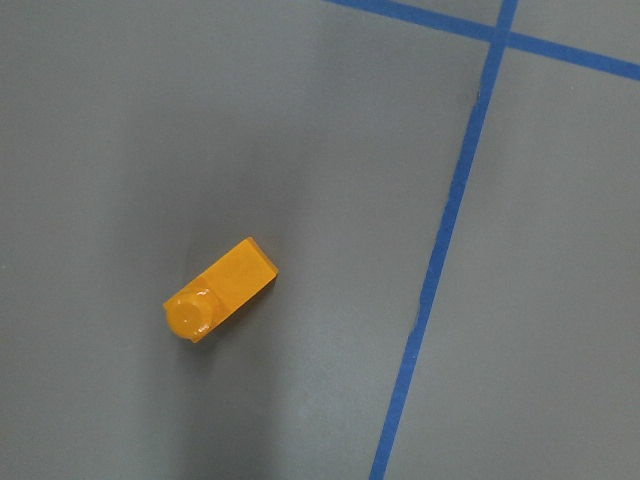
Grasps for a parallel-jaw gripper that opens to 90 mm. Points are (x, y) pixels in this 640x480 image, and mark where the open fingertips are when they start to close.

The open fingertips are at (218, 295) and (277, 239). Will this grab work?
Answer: No

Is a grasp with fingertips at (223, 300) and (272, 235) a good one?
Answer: No

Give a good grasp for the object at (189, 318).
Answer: [[197, 255], [251, 319]]

